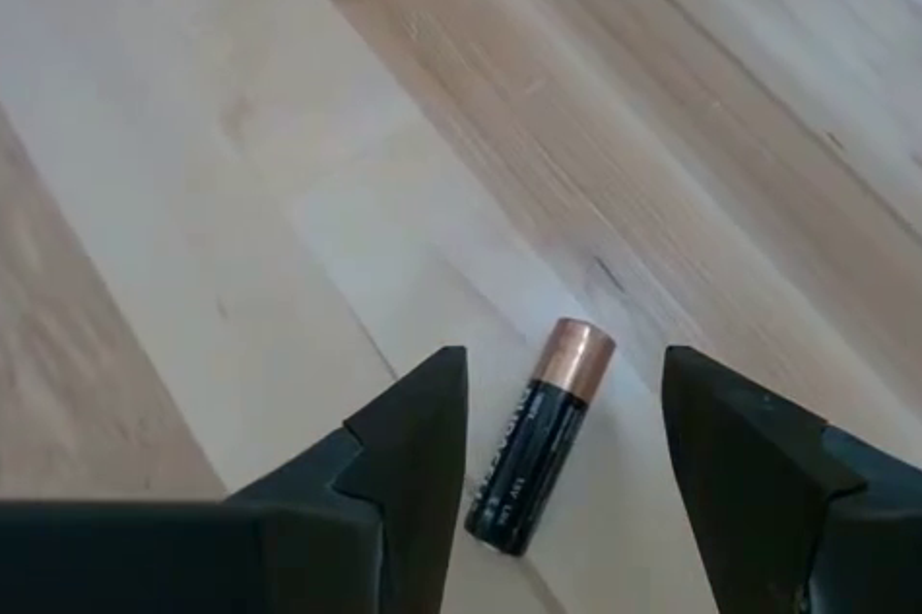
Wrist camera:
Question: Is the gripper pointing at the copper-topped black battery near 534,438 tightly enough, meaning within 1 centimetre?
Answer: no

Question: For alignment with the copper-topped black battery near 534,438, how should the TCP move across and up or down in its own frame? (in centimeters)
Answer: 0.4 centimetres left / 2.2 centimetres down

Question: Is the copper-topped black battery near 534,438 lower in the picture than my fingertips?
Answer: yes

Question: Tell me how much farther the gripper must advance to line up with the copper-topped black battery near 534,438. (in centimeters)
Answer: 1.2 centimetres

